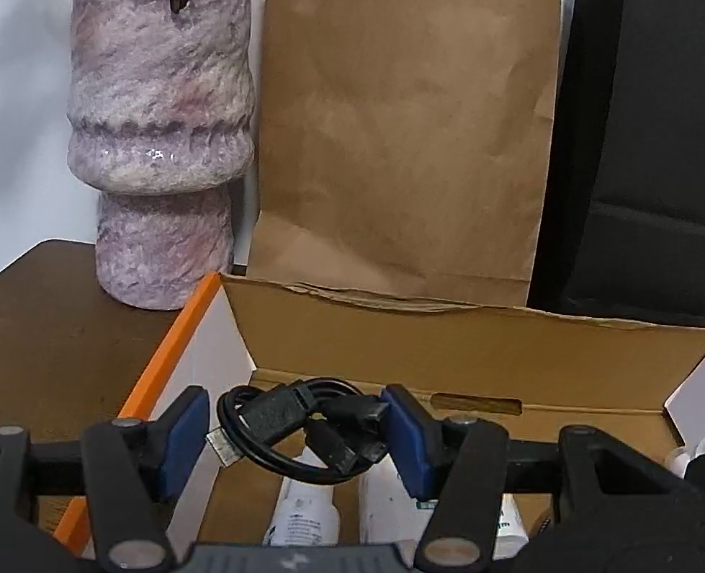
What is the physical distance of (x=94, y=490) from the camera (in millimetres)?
72

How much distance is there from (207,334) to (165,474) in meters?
0.170

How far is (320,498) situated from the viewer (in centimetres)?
21.8

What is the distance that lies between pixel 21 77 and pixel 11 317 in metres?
0.243

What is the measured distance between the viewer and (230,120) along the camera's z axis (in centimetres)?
32.8

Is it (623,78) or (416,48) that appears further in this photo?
(416,48)

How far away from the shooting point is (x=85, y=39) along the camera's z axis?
10.77 inches

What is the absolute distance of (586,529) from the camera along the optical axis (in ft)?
0.209

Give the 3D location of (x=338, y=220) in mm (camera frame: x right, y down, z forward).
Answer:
(-10, -47, 377)

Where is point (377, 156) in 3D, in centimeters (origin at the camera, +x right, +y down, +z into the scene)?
(1.7, -8.6, 35.0)

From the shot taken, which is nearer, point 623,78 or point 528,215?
point 623,78

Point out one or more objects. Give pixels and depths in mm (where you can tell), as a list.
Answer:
- mottled purple vase (160, 130): 300 mm
- coiled black cable (300, 426)
- open cardboard box (480, 354): 308 mm
- brown paper bag (405, 123): 339 mm

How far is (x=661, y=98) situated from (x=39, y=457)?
339mm

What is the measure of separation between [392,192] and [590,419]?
20.0 centimetres

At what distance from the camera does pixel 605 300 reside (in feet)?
1.073

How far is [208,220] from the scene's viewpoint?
367mm

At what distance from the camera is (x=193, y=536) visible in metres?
0.207

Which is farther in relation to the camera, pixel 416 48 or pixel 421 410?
pixel 416 48
